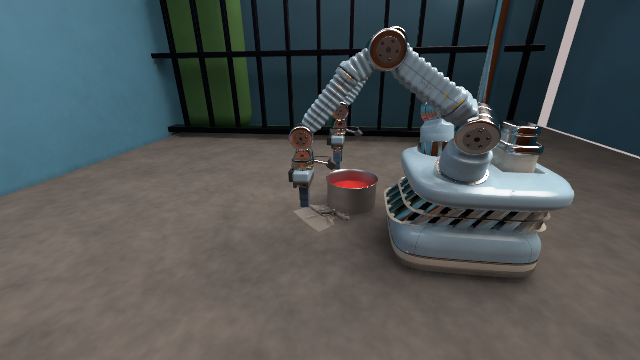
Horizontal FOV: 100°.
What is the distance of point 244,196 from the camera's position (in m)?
1.579

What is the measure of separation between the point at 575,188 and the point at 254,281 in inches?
75.60

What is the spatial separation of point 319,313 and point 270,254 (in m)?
0.346

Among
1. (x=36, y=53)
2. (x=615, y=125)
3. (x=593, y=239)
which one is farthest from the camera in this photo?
(x=615, y=125)

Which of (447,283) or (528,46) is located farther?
(528,46)

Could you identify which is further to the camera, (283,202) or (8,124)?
(8,124)

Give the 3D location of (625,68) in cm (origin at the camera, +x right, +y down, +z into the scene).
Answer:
(262.9, -95.9, 232.0)

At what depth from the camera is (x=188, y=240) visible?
3.865 ft

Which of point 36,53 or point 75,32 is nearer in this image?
point 36,53

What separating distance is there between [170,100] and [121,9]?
894mm

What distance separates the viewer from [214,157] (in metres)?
2.290

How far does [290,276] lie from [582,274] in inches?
40.85

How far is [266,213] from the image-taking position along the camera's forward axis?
4.560ft

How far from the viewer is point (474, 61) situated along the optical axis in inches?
108.85

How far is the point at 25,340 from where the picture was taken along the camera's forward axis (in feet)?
2.454

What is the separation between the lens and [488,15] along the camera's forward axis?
102.49 inches

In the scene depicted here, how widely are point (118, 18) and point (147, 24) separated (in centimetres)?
34.5

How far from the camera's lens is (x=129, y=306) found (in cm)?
85.2

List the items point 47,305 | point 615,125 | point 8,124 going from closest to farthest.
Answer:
1. point 47,305
2. point 8,124
3. point 615,125

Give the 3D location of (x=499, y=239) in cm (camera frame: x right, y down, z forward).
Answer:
(59.3, 19.7, 89.1)

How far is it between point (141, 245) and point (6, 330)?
0.427 meters

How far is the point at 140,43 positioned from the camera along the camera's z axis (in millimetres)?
2578

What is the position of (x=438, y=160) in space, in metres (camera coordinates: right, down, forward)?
(0.400, -0.066, 0.910)
